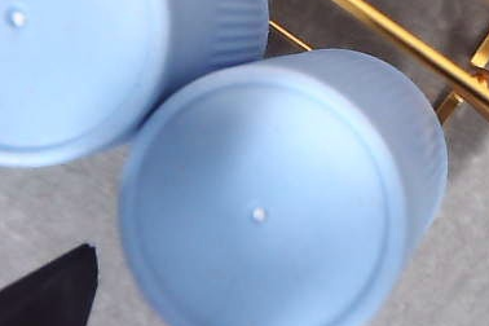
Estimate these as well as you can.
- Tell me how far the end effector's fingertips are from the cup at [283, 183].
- 20 mm
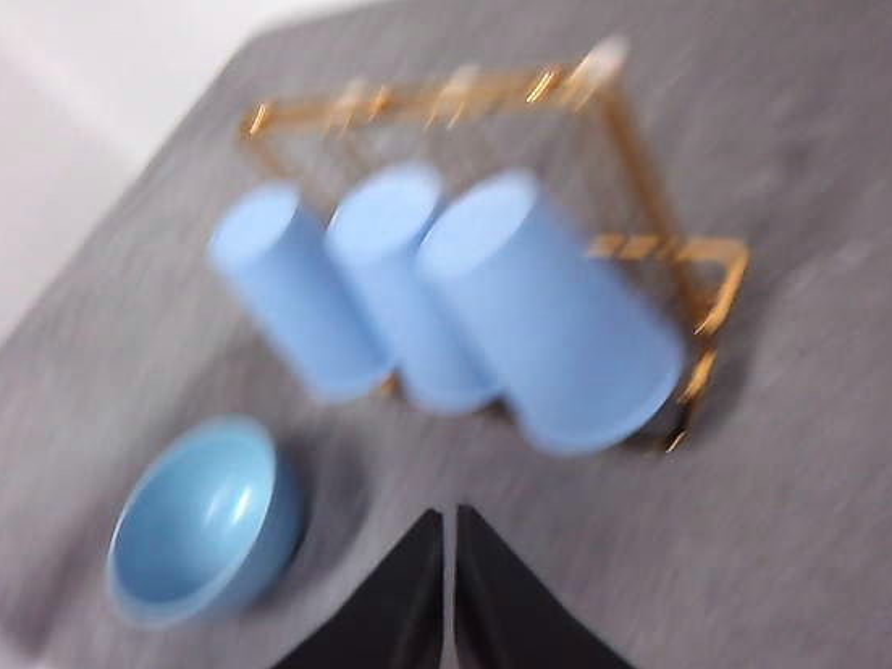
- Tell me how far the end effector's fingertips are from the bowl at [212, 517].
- 387 mm
